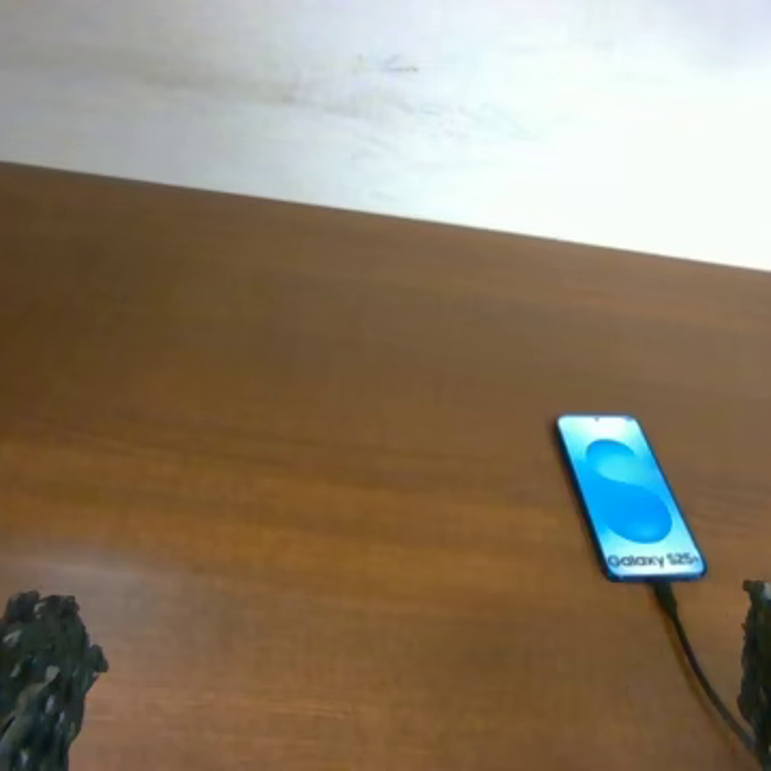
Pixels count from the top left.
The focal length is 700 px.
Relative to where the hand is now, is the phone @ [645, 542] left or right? right
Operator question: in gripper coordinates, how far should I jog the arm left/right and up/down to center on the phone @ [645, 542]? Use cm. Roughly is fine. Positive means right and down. 16, 25
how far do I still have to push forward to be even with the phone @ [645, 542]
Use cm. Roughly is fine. 33
